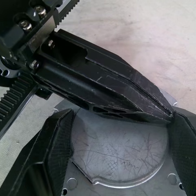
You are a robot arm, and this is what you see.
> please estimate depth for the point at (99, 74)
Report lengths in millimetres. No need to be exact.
78
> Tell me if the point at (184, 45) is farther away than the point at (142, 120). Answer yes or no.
Yes
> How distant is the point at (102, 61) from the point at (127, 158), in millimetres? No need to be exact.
52
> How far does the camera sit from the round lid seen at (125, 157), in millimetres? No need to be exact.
85
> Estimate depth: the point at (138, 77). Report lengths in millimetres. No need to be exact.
80
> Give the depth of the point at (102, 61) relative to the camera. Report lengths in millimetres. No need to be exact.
80
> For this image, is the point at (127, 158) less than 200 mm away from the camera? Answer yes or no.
Yes
